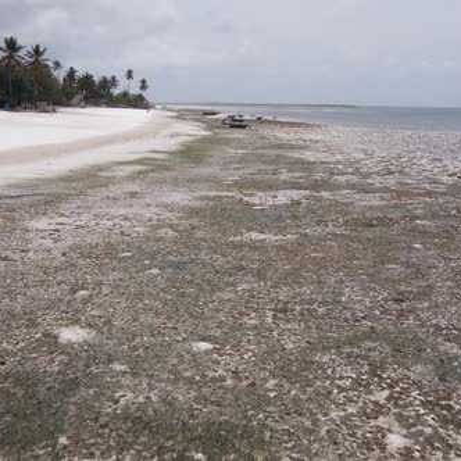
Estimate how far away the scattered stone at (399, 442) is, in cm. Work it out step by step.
Opposite edges: (384, 442), (411, 442)
Physical size ≈ 19.0 cm
Size in the image = 411 − 384 = 27 px
Focal length ≈ 520 px
Distance = focal length × physical size / size in the image = 520 × 19.0 / 27 = 365.9 cm
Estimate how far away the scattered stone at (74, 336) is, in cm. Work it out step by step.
Opposite edges: (55, 336), (94, 333)
Physical size ≈ 40.2 cm
Size in the image = √((94 − 55)² + (336 − 333)²) = 39 px
Distance = focal length × physical size / size in the image = 520 × 40.2 / 39 = 536.0 cm
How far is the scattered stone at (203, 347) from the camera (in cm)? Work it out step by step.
Opposite edges: (190, 346), (217, 346)
Physical size ≈ 26.8 cm
Size in the image = 217 − 190 = 27 px
Distance = focal length × physical size / size in the image = 520 × 26.8 / 27 = 516.1 cm
